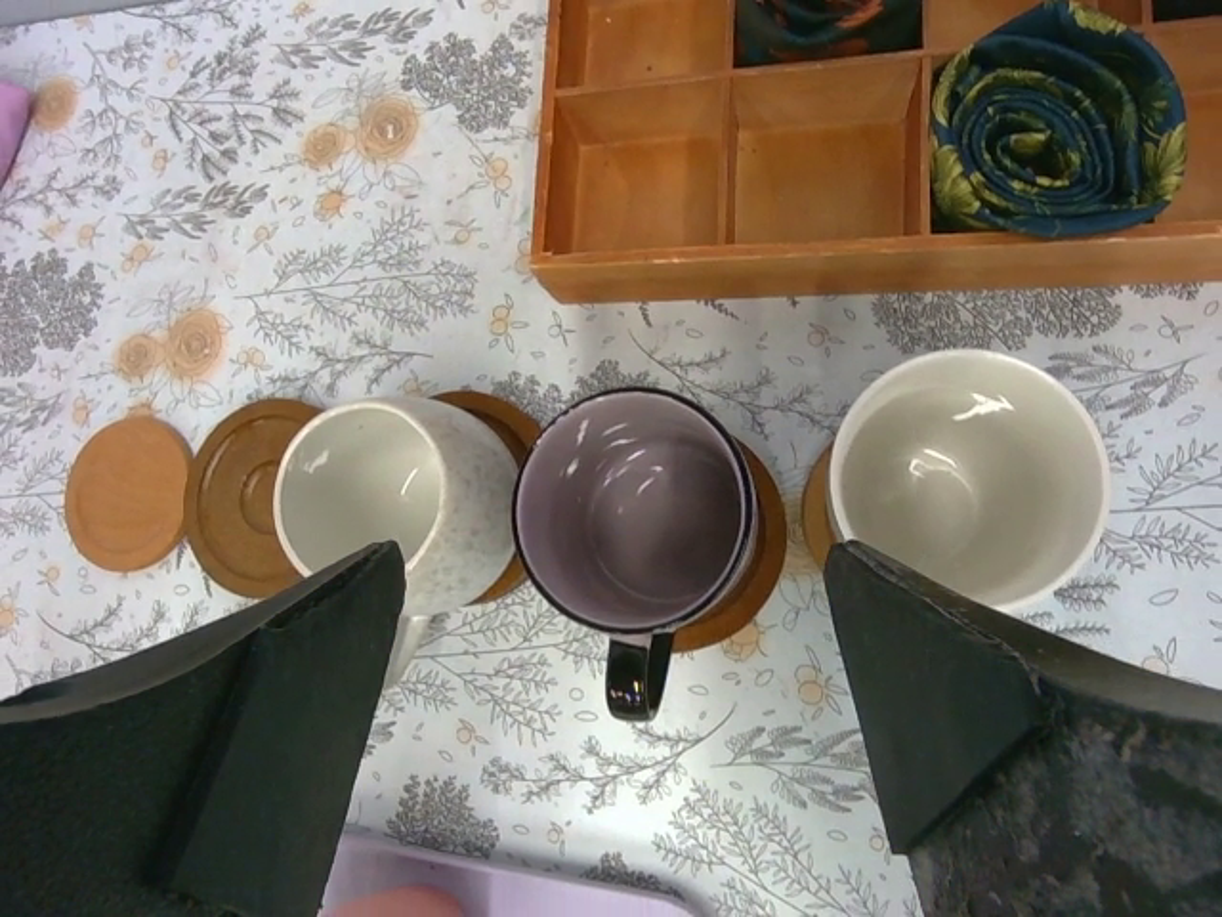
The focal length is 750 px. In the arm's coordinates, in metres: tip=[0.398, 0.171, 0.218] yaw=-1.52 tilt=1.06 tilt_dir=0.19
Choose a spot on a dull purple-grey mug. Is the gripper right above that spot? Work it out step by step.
Dull purple-grey mug: pixel (634, 497)
Spot straight below the gripper: (702, 575)
Gap right in the picture: about -0.042 m
Gap up in the picture: about 0.039 m
Picture right, in the arm's axes = (cos(yaw), sin(yaw)) = (cos(-1.52), sin(-1.52)) = (0.051, -0.999)
Picture up, in the arm's axes = (-sin(yaw), cos(yaw)) = (0.999, 0.051)
Move = gap right * picture right + gap up * picture up = -0.042 * (0.051, -0.999) + 0.039 * (0.999, 0.051) = (0.037, 0.044) m
Target = tip + move = (0.398, 0.171) + (0.037, 0.044) = (0.435, 0.215) m
Distance to move = sqrt(0.037^2 + 0.044^2) = 0.057 m
Lined up (within 0.02 m)? 0.057 >= 0.02, so no
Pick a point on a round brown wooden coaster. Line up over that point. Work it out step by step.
Round brown wooden coaster: pixel (128, 472)
Spot straight below the gripper: (702, 575)
Gap right in the picture: about -0.344 m
Gap up in the picture: about 0.063 m
Picture right, in the arm's axes = (cos(yaw), sin(yaw)) = (cos(-1.52), sin(-1.52)) = (0.051, -0.999)
Picture up, in the arm's axes = (-sin(yaw), cos(yaw)) = (0.999, 0.051)
Move = gap right * picture right + gap up * picture up = -0.344 * (0.051, -0.999) + 0.063 * (0.999, 0.051) = (0.045, 0.347) m
Target = tip + move = (0.398, 0.171) + (0.045, 0.347) = (0.443, 0.518) m
Distance to move = sqrt(0.045^2 + 0.347^2) = 0.350 m
Lined up to begin with (within 0.02 m)? 0.350 >= 0.02, so no
